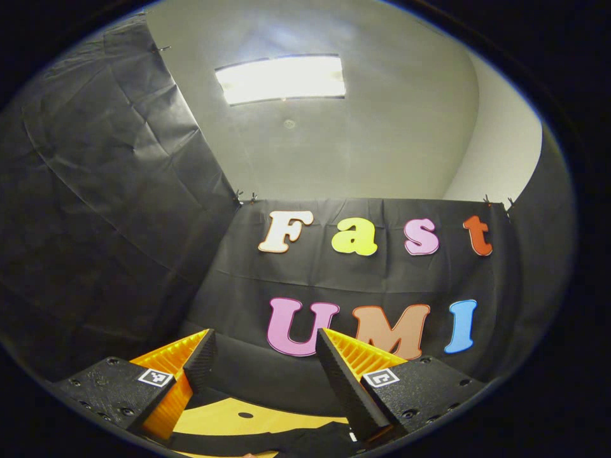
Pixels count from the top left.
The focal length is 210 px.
How far back from the lens is the pale grey ceiling at (371, 140)?
Answer:
That's 101.1 cm.
Would you say the spot at pixel (160, 128) lies more than 20 cm from where the camera is? (Y/N)
Answer:
Y
Would you say the spot at pixel (152, 324) lies more than 30 cm from where the camera is? (Y/N)
Answer:
Y
What's the depth of the spot at pixel (133, 264) in this frame?
Answer:
Around 49.6 cm.
Which one is less deep in the scene, the spot at pixel (424, 243) or the spot at pixel (382, 338)?
Answer:
It looks like the spot at pixel (382, 338) is nearer.
What's the spatial distance between the spot at pixel (382, 338) and the pale grey ceiling at (371, 140)?
Answer:
Somewhere around 109.9 cm.
Which one's nearer, the spot at pixel (208, 175) or the spot at pixel (377, 289)?
Answer:
The spot at pixel (377, 289) is nearer.
